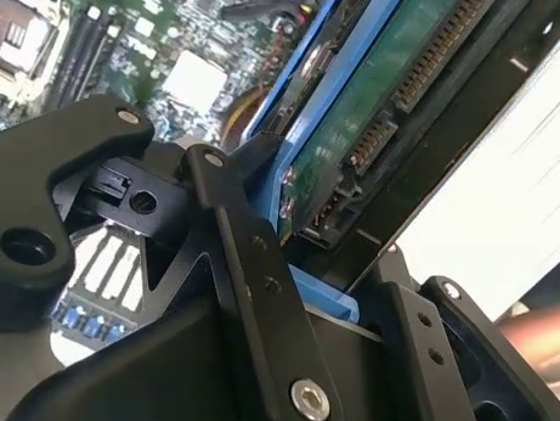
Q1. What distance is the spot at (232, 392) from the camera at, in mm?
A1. 71 mm

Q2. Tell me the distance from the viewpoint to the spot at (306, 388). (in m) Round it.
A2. 0.07 m

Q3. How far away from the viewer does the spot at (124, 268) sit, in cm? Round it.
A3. 50 cm

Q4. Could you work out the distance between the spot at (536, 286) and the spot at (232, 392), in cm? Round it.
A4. 92 cm

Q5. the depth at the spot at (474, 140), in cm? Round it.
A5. 11 cm

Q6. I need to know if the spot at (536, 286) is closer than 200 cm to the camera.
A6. yes

